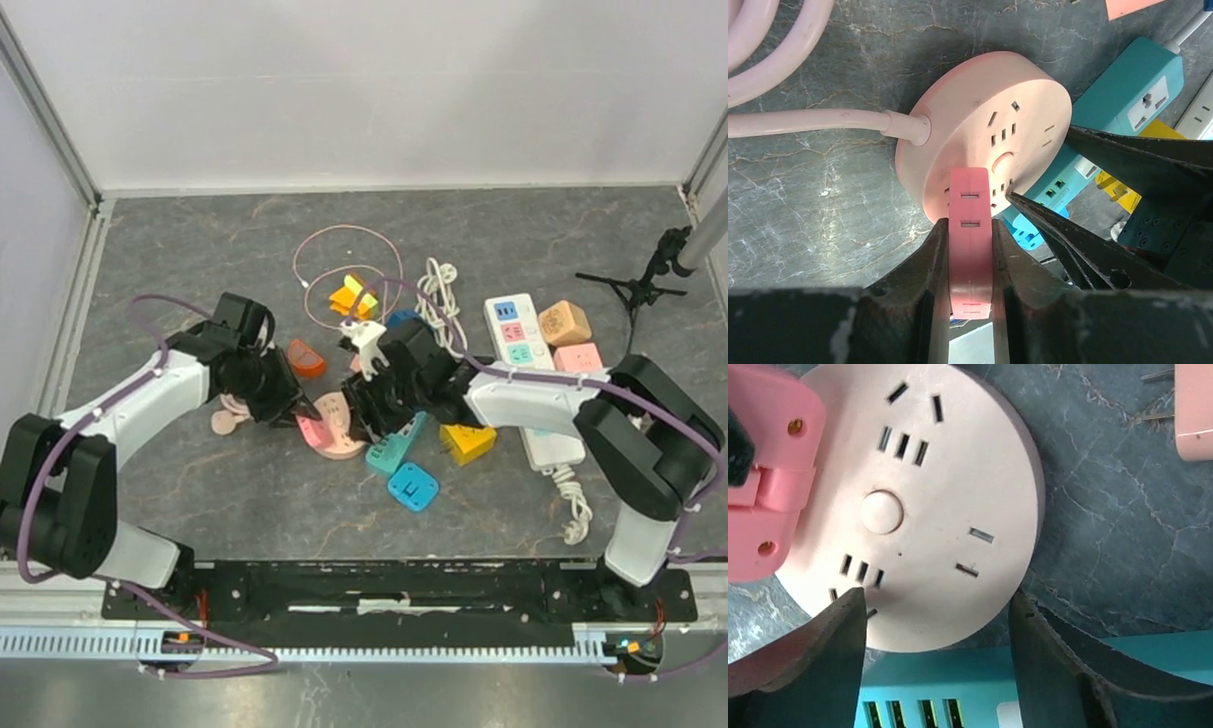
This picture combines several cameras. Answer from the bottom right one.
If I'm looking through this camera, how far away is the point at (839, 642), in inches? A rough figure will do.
It's roughly 4 inches from the lens.
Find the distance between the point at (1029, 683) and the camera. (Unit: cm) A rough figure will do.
Roughly 11 centimetres.
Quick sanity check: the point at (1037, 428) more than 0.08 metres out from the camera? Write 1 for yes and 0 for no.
1
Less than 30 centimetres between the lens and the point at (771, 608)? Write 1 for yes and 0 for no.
1
